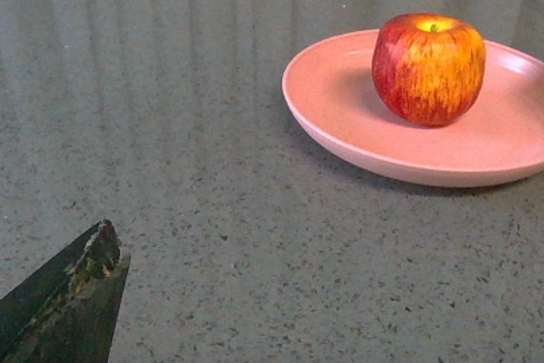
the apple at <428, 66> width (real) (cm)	7
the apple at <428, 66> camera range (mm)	318
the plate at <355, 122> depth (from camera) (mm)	358
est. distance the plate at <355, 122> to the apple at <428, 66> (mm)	65
